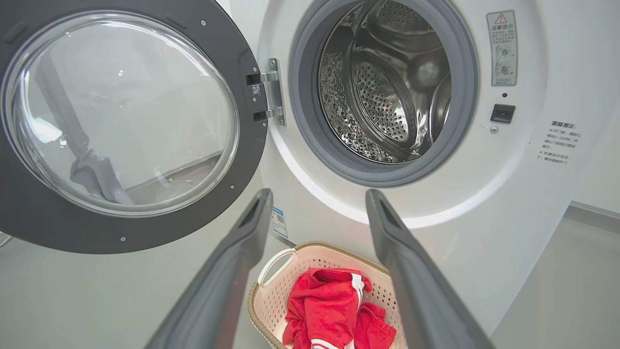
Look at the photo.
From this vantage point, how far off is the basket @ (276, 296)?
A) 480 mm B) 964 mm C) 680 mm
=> A
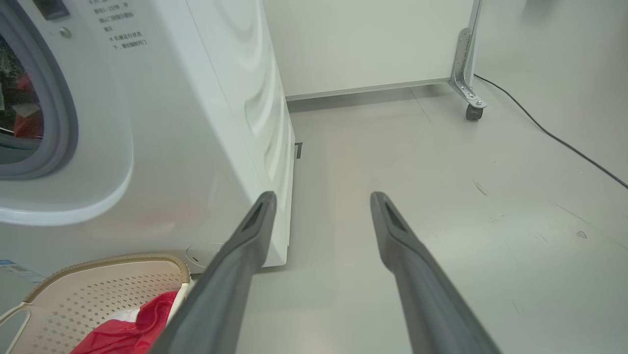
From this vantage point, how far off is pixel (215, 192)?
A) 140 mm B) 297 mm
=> B
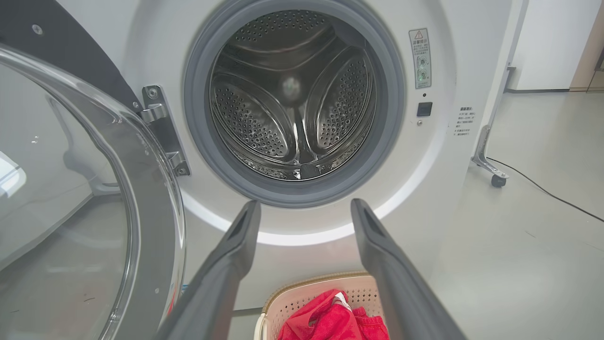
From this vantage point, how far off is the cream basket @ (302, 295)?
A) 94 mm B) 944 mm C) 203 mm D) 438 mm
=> D
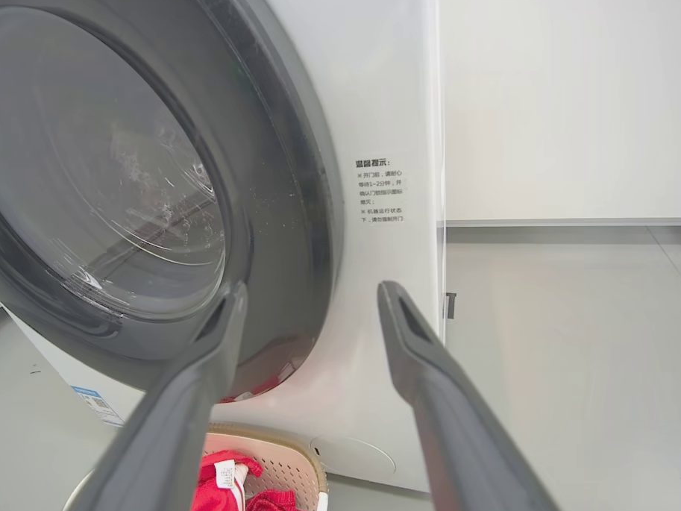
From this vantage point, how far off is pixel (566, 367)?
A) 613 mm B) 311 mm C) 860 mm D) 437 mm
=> A
